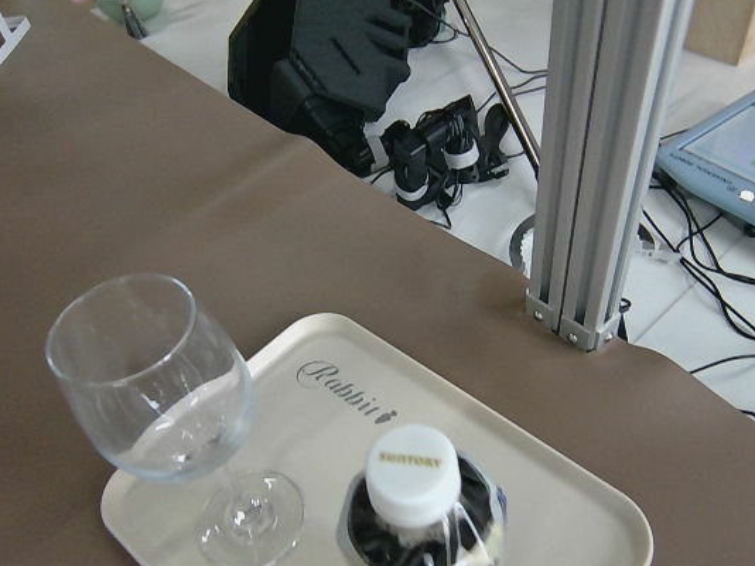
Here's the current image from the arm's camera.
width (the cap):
36 millimetres
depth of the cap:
240 millimetres
